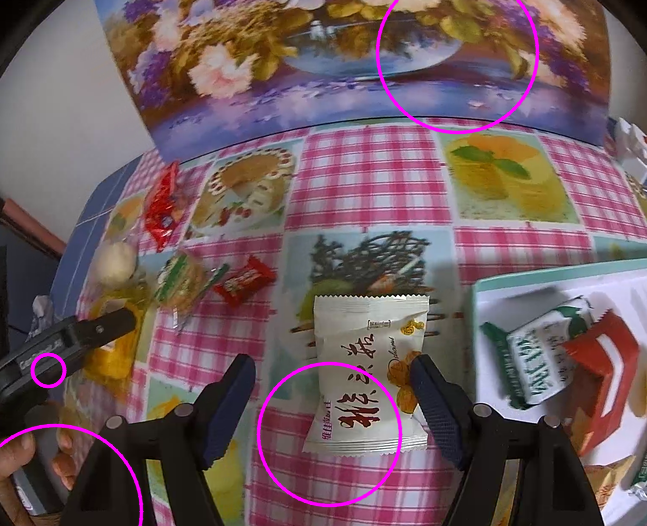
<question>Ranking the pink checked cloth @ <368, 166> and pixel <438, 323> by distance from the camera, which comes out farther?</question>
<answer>the pink checked cloth @ <368, 166></answer>
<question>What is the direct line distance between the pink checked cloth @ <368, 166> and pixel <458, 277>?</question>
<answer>around 116 mm</answer>
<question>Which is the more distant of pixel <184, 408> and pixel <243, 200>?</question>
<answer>pixel <243, 200></answer>
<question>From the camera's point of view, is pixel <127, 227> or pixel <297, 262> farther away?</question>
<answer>pixel <127, 227></answer>
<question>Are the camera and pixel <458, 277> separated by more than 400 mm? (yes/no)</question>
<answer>no</answer>
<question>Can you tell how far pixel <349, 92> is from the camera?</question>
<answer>around 218 mm</answer>
